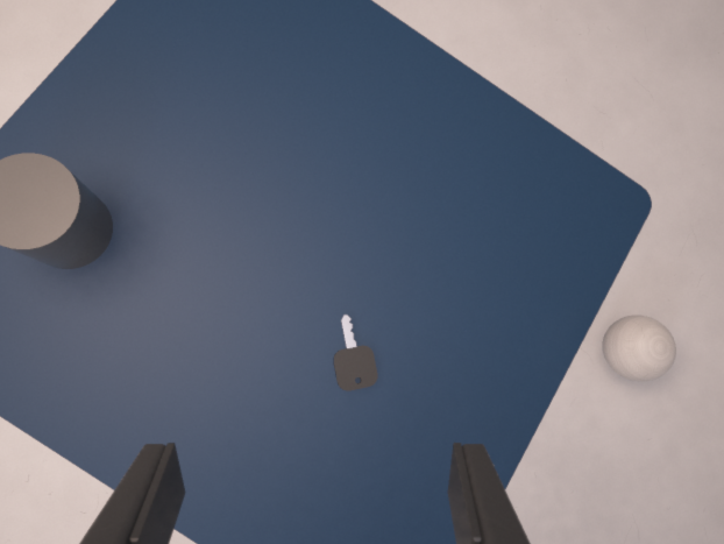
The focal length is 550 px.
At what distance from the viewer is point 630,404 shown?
378mm

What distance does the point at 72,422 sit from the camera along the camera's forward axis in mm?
320

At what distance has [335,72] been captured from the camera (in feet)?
1.247

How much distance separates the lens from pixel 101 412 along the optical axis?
323 millimetres

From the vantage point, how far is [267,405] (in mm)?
339

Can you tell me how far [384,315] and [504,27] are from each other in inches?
9.24

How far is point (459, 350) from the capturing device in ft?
1.195

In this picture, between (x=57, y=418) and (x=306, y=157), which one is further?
(x=306, y=157)

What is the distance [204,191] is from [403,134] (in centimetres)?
14.0

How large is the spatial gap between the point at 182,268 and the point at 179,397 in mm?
78

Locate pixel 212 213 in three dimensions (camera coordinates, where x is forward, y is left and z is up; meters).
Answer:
(0.351, 0.096, 0.037)

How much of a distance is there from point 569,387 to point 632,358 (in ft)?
0.153

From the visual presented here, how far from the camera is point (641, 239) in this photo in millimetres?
399

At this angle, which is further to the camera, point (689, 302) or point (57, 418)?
point (689, 302)

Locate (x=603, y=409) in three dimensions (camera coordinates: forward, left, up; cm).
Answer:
(37.5, -16.2, -9.2)

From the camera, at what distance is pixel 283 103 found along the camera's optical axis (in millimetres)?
371

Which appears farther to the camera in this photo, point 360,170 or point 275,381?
point 360,170
